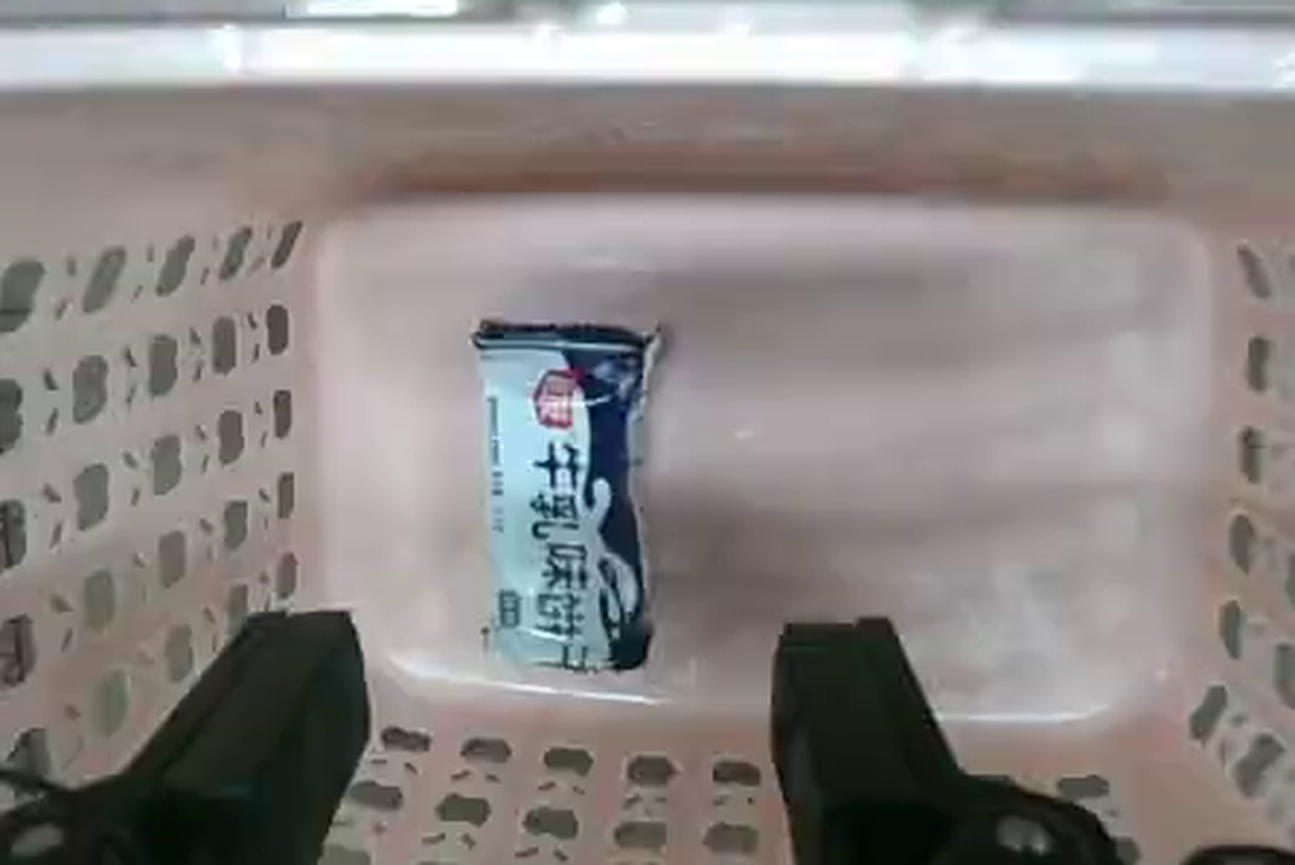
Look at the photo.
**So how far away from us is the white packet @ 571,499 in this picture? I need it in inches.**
11.1 in

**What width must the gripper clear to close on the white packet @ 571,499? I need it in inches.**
1.4 in

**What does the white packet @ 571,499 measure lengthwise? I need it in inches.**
3.5 in

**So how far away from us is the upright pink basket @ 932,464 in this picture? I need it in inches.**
11.6 in

